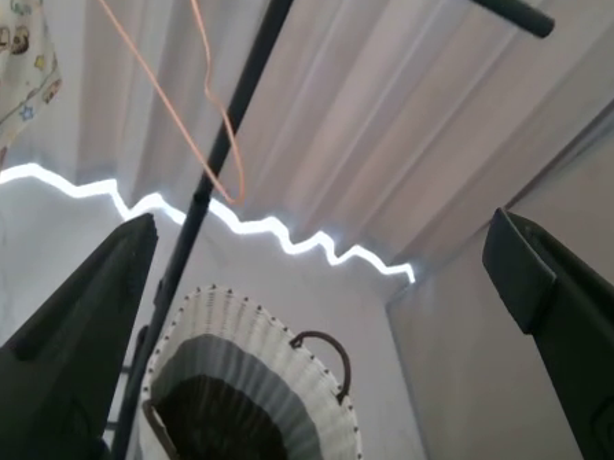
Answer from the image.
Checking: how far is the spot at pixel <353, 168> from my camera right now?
121.3cm
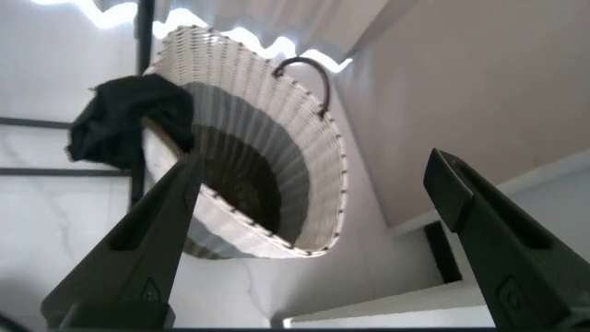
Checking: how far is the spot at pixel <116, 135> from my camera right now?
47.4cm
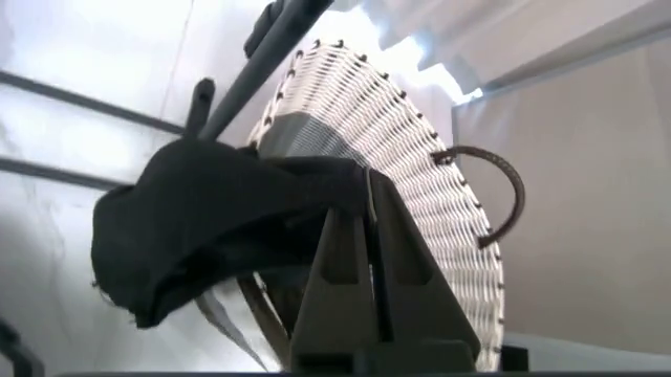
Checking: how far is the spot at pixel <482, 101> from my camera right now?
116.8cm
